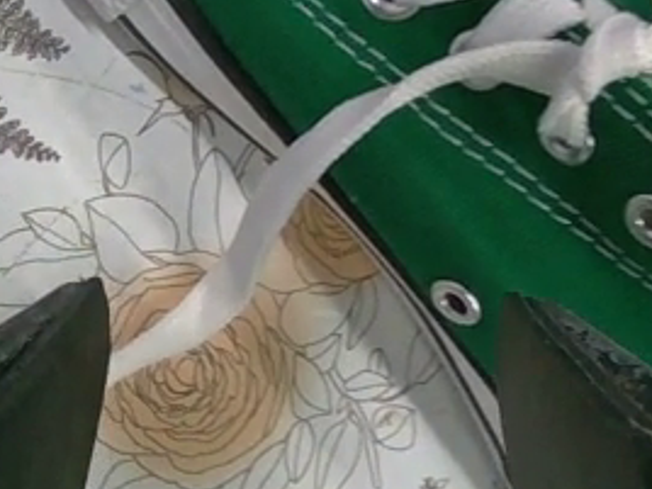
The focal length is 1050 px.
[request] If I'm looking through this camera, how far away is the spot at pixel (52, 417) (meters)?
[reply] 0.122
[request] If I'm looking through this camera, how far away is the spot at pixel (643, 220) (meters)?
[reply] 0.150
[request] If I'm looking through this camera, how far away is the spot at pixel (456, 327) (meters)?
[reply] 0.173
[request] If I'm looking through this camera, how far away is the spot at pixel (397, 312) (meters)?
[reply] 0.204
